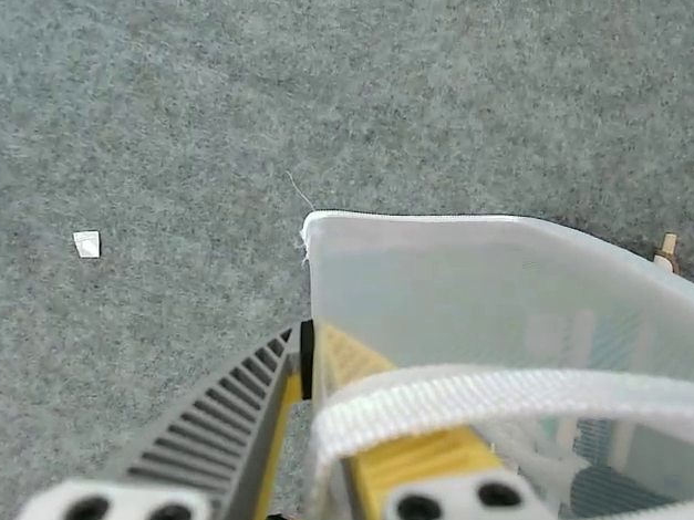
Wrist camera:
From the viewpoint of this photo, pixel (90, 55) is 25.9 cm away.
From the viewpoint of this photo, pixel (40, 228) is 26.3 cm away.
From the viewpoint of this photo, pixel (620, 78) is 27.7 cm away.
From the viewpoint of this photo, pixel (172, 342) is 27.1 cm away.
